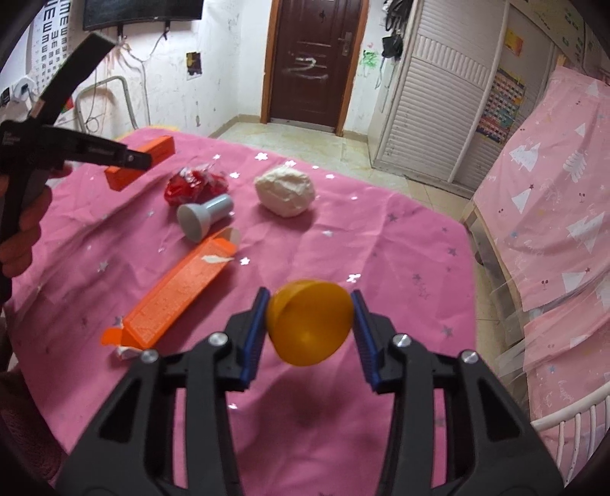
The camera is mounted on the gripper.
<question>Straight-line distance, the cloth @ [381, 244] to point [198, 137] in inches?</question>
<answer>12.2</answer>
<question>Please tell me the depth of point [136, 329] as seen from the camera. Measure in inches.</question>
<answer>4.1</answer>
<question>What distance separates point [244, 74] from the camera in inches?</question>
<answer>76.9</answer>
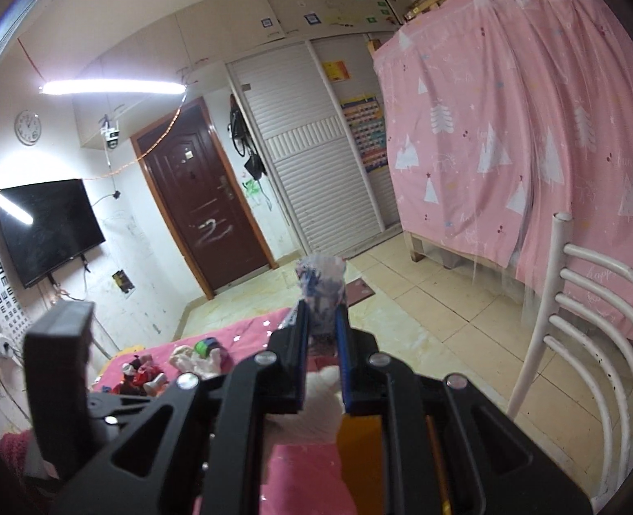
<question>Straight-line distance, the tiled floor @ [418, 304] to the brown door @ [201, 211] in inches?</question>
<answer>88.6</answer>
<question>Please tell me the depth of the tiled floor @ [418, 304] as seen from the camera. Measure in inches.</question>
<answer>54.5</answer>
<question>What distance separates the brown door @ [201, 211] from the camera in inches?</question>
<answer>96.7</answer>
